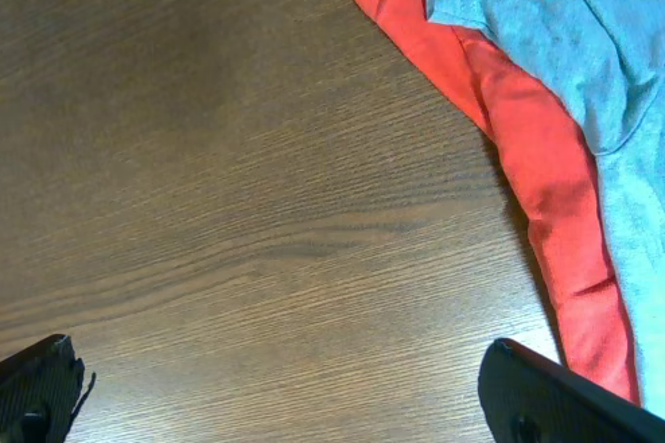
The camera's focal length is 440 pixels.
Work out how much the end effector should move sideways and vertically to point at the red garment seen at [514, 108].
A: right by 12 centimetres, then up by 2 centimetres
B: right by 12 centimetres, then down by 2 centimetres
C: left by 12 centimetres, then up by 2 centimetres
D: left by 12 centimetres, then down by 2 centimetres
A
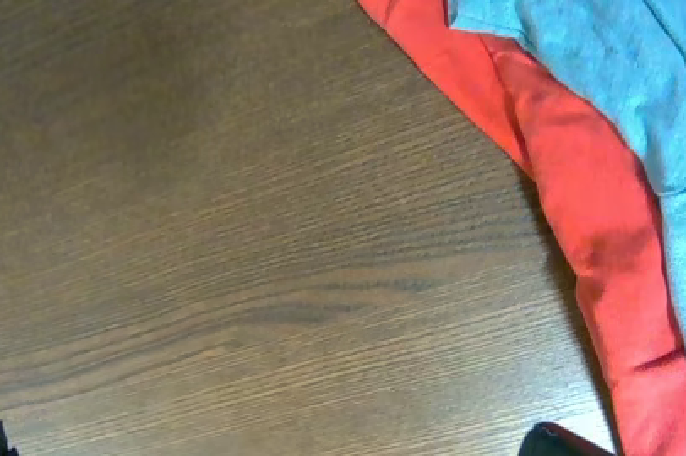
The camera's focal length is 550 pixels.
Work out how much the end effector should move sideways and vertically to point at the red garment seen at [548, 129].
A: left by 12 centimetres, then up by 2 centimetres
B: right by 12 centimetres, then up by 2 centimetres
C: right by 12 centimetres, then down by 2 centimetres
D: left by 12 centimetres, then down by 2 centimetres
B
